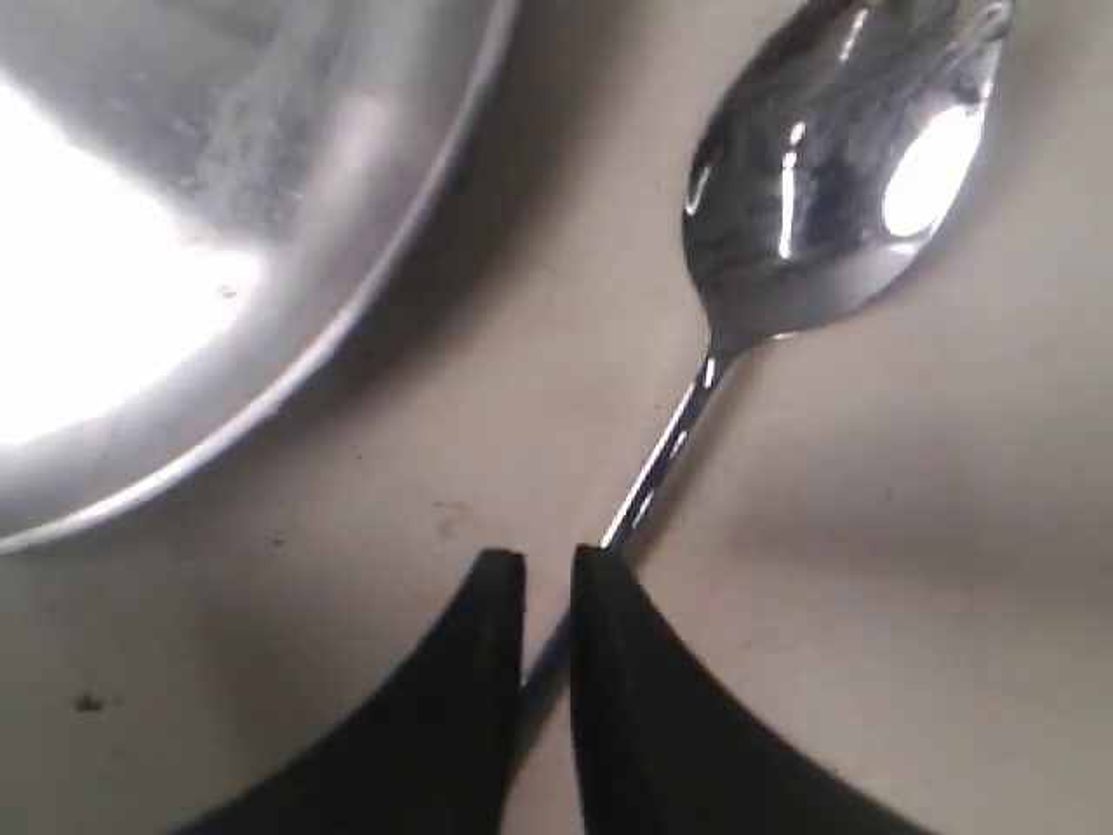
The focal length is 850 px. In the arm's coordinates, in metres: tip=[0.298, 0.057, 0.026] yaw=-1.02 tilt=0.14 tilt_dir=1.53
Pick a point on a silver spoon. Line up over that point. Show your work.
Silver spoon: pixel (853, 157)
Going straight down, the gripper lands at: (570, 512)
Offset right in the picture ≈ 0.040 m
Offset up in the picture ≈ 0.062 m
Picture right, in the arm's axes = (cos(yaw), sin(yaw)) = (cos(-1.02), sin(-1.02)) = (0.523, -0.852)
Picture up, in the arm's axes = (-sin(yaw), cos(yaw)) = (0.852, 0.523)
Move = offset right × picture right + offset up × picture up = 0.040 × (0.523, -0.852) + 0.062 × (0.852, 0.523) = (0.074, -0.002) m
New position = tip + move = (0.298, 0.057) + (0.074, -0.002) = (0.372, 0.055) m
Length of the move = √(0.074² + (-0.002)²) = 0.074 m
Lined up already (within 0.02 m)? 0.074 ≥ 0.02, so no
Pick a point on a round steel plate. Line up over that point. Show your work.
Round steel plate: pixel (176, 228)
Going straight down, the gripper lands at: (570, 512)
Offset right in the picture ≈ -0.069 m
Offset up in the picture ≈ 0.046 m
Picture right, in the arm's axes = (cos(yaw), sin(yaw)) = (cos(-1.02), sin(-1.02)) = (0.523, -0.852)
Picture up, in the arm's axes = (-sin(yaw), cos(yaw)) = (0.852, 0.523)
Move = offset right × picture right + offset up × picture up = -0.069 × (0.523, -0.852) + 0.046 × (0.852, 0.523) = (0.003, 0.083) m
New position = tip + move = (0.298, 0.057) + (0.003, 0.083) = (0.301, 0.140) m
Length of the move = √(0.003² + 0.083²) = 0.083 m
Lined up already (within 0.02 m)? 0.083 ≥ 0.02, so no
